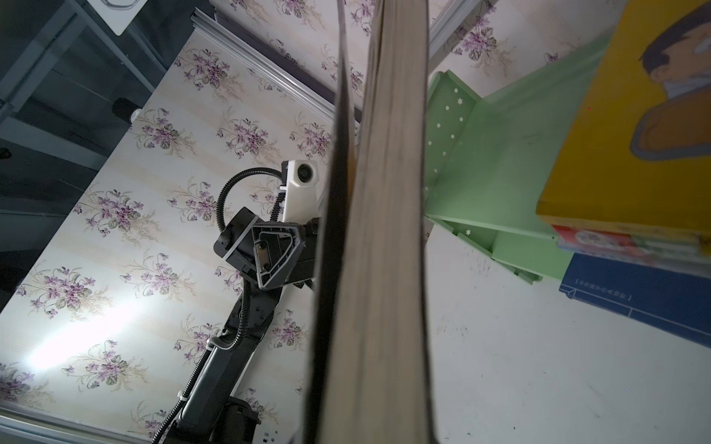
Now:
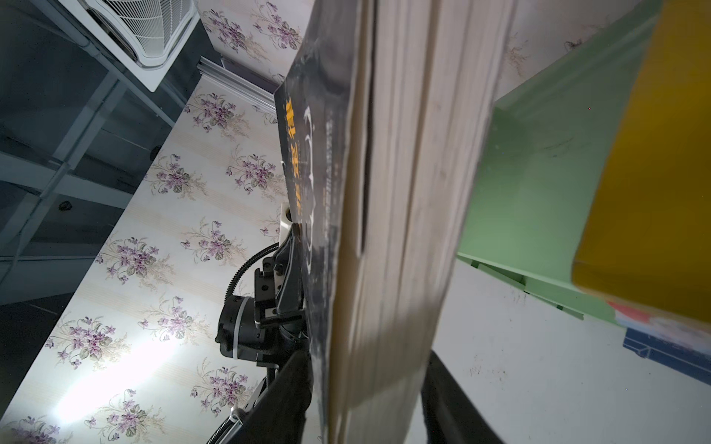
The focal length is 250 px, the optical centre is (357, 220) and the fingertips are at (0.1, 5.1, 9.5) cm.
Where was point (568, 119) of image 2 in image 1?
[541, 117]
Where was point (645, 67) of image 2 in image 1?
[590, 87]
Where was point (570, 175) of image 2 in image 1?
[537, 159]
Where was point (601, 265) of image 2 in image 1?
[556, 200]
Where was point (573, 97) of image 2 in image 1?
[546, 101]
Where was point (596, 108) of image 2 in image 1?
[560, 111]
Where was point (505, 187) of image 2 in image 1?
[487, 167]
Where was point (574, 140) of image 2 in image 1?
[544, 133]
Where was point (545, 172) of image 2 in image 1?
[518, 157]
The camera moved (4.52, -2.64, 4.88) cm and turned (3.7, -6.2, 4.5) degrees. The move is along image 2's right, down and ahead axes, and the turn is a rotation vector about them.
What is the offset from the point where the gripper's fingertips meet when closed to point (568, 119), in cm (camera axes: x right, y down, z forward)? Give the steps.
Match in image 1: (541, 117)
Lens distortion: small
With the camera's turn undone = (541, 117) rotated by (-3.7, 6.2, -4.5) degrees = (572, 111)
Disparity in y = 111 - 119 = -8 px, too small to triangulate
Depth by eye ~ 19.9 cm
Right of the camera ~ 16.9 cm
Down from the camera ~ -7.6 cm
From the fingertips = (right, down, depth) - fingertips = (16.9, -7.6, 19.9) - (0.1, 5.1, 9.5) = (16.8, -12.7, 10.4) cm
Between the fingers? no
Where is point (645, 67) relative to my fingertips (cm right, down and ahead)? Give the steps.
Match in image 1: (590, 87)
Lens distortion: small, but non-square pixels can throw off triangulation
Depth by eye ~ 10.1 cm
Right of the camera ~ 11.7 cm
Down from the camera ~ -5.8 cm
From the fingertips = (right, down, depth) - fingertips = (11.7, -5.8, 10.1) - (0.1, 5.1, 9.5) = (11.6, -10.9, 0.6) cm
Between the fingers? no
